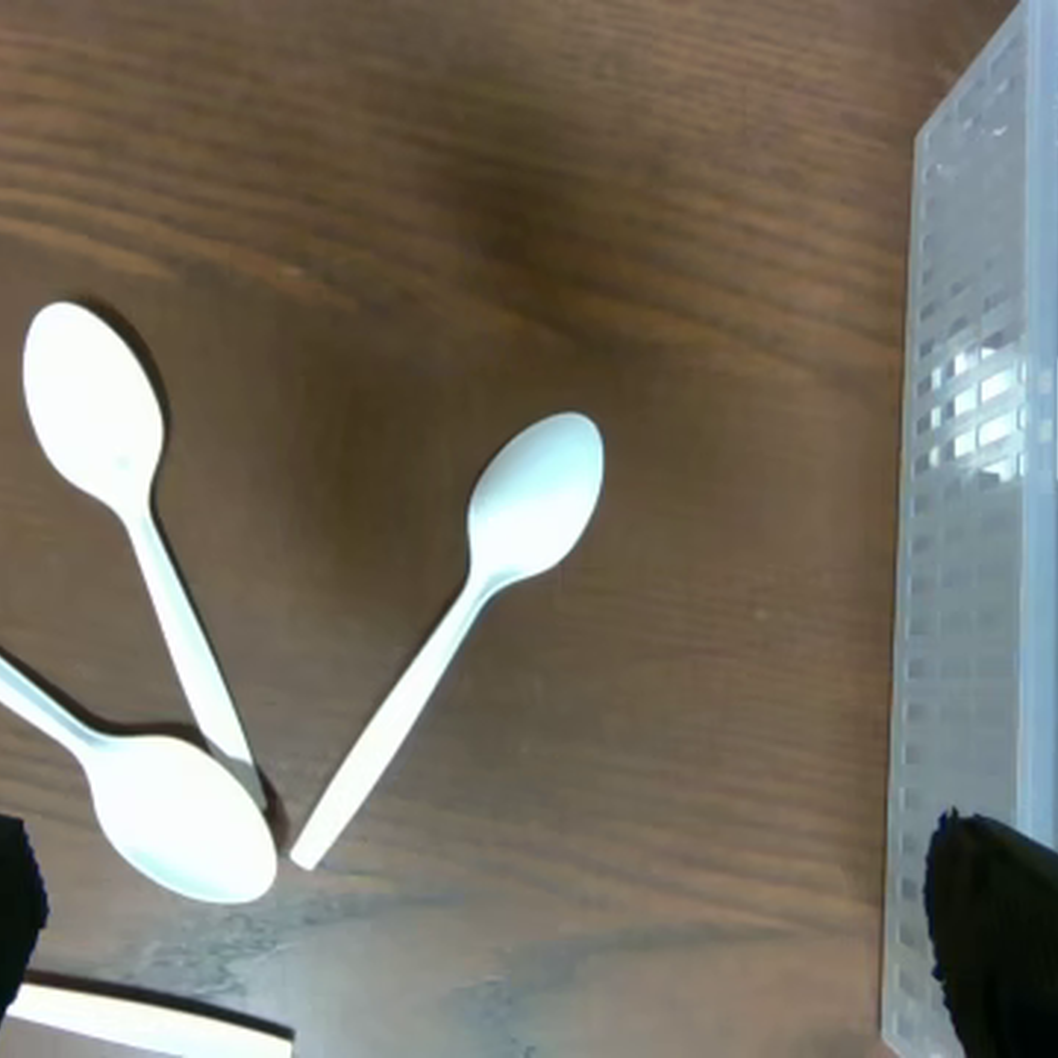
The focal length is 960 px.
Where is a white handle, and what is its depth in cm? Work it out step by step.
Pixel: (389, 724)
Edges: (300, 862), (484, 585)
Apparent span = √((484 − 300)² + (862 − 585)²) = 333 px
Real span ≈ 10.3 cm
Depth = focal length × real span / apparent span = 960 × 10.3 / 333 = 29.7 cm
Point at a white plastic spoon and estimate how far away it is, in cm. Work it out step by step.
Pixel: (539, 486)
Edges: (295, 858), (587, 421)
Apparent span = √((587 − 295)² + (858 − 421)²) = 526 px
Real span ≈ 16.8 cm
Depth = focal length × real span / apparent span = 960 × 16.8 / 526 = 30.7 cm
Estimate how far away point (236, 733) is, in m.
0.295
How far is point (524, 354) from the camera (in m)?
0.324
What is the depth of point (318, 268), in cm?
32.2
